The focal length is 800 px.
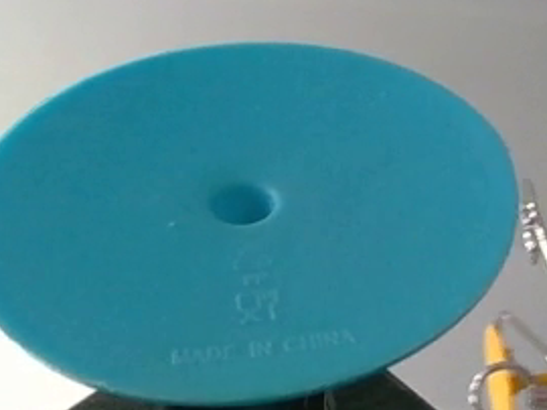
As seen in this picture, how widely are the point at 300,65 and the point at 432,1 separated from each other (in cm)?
66.5

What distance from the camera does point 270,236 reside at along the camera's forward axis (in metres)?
0.098

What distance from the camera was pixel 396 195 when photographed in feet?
0.339

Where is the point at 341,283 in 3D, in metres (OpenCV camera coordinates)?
(0.008, 0.009, 0.092)

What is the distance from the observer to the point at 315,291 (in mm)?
91

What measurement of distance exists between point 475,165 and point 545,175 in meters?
0.867

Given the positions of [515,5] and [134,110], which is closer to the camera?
[134,110]

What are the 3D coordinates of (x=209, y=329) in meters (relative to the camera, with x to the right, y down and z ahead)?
(-0.007, 0.014, 0.088)

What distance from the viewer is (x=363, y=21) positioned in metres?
0.789

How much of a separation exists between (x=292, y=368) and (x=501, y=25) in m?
0.736

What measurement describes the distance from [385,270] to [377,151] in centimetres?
2.4

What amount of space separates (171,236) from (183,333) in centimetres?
1.5

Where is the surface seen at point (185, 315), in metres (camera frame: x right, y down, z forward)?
(-0.010, 0.012, 0.089)

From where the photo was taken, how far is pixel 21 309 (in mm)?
91

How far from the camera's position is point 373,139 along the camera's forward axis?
11.4 centimetres

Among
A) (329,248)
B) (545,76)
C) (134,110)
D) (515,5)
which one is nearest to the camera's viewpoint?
(329,248)

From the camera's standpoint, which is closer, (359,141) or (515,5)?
(359,141)

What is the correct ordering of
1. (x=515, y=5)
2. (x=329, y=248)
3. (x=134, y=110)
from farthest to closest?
1. (x=515, y=5)
2. (x=134, y=110)
3. (x=329, y=248)

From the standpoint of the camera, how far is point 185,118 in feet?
0.391

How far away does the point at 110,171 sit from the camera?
0.108m

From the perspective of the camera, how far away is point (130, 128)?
0.384 ft

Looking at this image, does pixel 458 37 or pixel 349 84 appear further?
pixel 458 37

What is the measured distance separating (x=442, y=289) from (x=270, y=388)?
2.3cm
